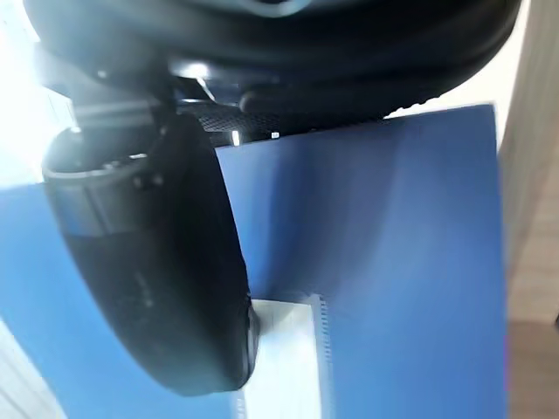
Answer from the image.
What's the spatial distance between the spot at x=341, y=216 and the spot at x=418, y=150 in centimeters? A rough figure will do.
4 cm

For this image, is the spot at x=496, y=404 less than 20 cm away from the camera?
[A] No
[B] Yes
[B] Yes

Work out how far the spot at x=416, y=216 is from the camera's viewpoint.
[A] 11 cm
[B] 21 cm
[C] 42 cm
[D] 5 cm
[A] 11 cm

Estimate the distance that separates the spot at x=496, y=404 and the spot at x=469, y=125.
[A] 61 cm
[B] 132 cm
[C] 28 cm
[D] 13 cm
[D] 13 cm

